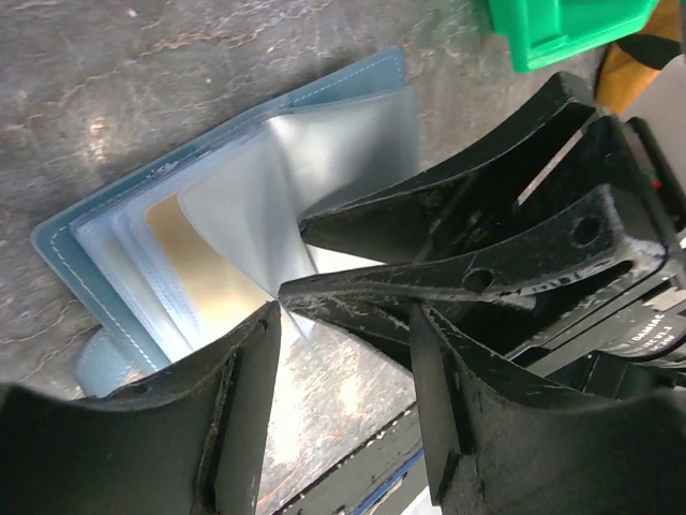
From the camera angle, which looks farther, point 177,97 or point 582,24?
point 582,24

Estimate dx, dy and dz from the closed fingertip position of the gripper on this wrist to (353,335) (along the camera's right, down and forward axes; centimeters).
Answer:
(0.4, 1.1, 2.1)

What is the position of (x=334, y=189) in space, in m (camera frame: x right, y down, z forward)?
(-0.007, -0.032, 0.197)

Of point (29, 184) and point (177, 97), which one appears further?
point (177, 97)

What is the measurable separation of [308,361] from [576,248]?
0.16 meters

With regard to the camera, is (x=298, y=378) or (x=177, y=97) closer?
(x=177, y=97)

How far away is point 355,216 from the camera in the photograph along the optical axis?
178 millimetres

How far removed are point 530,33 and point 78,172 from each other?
0.758ft

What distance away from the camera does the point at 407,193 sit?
0.544ft

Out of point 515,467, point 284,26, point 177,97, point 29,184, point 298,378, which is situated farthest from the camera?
point 298,378

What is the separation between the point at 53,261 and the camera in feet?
0.42

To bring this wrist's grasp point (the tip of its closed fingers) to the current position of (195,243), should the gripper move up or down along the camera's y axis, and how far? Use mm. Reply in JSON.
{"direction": "up", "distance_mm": 26}

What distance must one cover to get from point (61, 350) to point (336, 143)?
13.2 cm

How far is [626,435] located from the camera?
0.126 ft

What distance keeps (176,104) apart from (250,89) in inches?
1.18

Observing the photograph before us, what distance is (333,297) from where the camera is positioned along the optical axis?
155 millimetres

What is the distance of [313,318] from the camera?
0.554 ft

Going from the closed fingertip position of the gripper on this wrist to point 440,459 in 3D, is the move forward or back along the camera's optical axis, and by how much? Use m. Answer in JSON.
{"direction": "back", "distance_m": 0.051}

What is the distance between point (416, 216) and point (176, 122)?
0.318ft

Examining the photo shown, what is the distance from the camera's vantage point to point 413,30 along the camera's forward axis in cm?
21.3

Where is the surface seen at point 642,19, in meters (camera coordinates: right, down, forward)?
(0.159, -0.129, 0.226)

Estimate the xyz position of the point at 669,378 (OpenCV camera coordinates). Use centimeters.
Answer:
(27.8, 10.4, 36.1)

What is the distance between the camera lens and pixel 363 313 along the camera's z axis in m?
0.16

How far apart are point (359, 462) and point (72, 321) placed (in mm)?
228

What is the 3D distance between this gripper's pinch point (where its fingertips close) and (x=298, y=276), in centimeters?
5.3

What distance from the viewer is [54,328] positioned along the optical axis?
0.440 ft

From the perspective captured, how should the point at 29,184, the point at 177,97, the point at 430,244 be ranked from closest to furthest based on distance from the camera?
the point at 29,184 < the point at 177,97 < the point at 430,244
